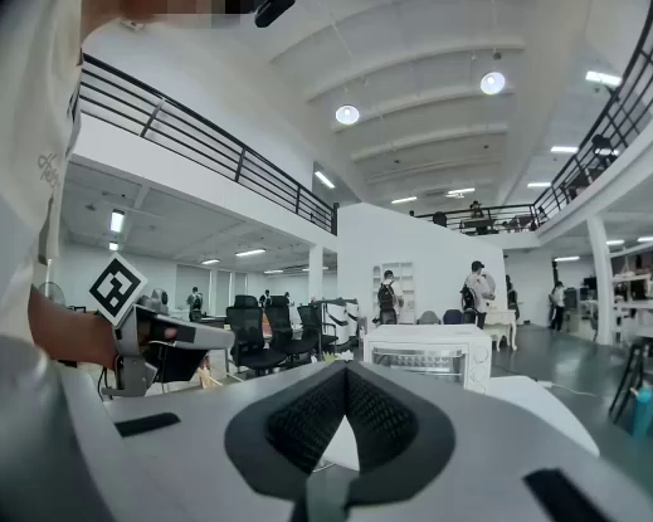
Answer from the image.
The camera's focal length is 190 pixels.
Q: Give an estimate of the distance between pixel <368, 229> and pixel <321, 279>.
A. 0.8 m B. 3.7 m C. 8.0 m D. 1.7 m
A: D
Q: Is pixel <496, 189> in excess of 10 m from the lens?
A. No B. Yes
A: A
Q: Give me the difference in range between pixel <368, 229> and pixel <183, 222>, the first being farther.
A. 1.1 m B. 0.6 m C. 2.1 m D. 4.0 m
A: A
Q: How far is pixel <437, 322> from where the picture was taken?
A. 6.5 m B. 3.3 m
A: B
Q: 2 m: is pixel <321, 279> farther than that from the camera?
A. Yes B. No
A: A
